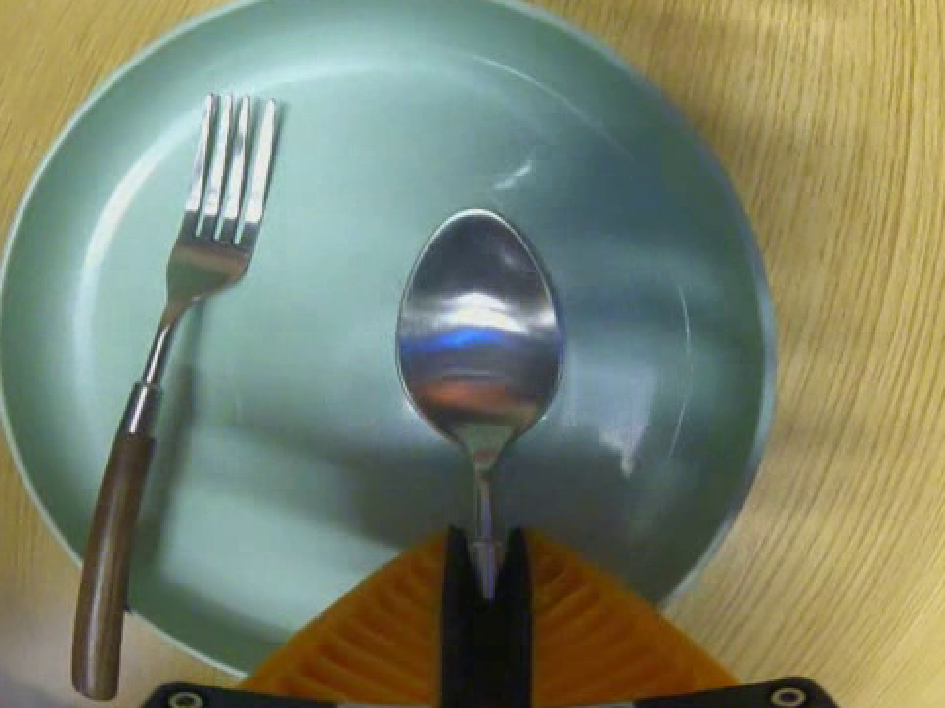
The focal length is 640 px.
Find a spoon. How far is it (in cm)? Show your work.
Position in the image: (478, 319)
Edge pixels: (426, 421), (558, 377)
Span in the image = sqrt((558 - 426)**2 + (421 - 377)**2) = 139 px
True span ~ 3.4 cm
Depth = focal length * true span / span in the image = 640 * 3.4 / 139 = 15.7 cm
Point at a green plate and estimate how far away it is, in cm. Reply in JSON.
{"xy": [460, 104], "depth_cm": 16.5}
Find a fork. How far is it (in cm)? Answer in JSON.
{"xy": [233, 133], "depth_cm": 16.7}
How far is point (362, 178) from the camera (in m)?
0.167
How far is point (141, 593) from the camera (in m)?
0.138
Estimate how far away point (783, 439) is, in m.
0.161
